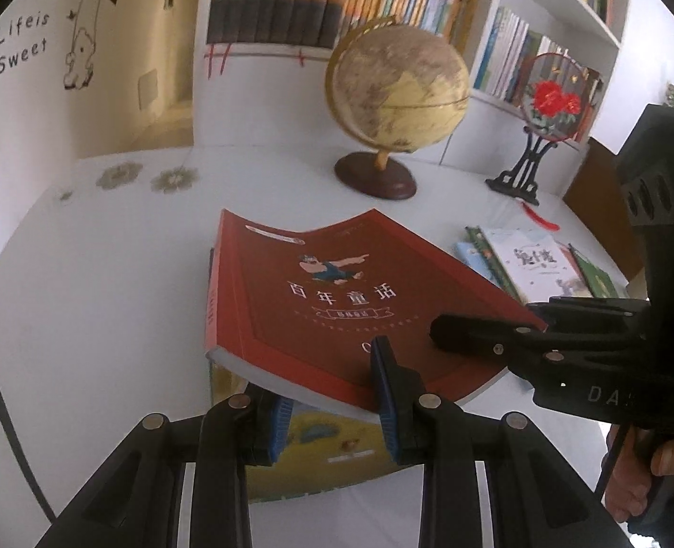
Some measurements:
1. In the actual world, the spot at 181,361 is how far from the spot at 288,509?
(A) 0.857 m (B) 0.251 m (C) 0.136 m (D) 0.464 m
(C)
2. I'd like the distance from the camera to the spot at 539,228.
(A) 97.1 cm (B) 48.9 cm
(B)
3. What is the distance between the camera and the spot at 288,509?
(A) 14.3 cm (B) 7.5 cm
(A)
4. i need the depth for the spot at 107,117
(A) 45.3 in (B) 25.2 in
(A)
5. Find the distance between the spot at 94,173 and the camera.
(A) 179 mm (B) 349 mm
(B)
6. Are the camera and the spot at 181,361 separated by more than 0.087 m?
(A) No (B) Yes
(B)
